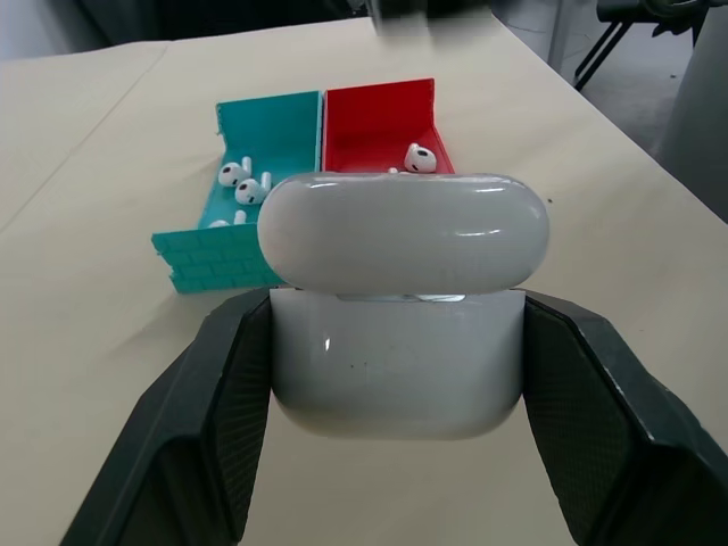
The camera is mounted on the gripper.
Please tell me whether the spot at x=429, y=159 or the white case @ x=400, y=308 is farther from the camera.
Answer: spot at x=429, y=159
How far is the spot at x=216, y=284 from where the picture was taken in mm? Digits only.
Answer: 234
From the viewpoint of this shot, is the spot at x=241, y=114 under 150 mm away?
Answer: no
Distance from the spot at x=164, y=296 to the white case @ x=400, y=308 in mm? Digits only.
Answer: 187
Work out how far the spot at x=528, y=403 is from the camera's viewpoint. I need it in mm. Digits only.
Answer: 84
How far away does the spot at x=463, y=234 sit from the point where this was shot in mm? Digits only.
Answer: 78
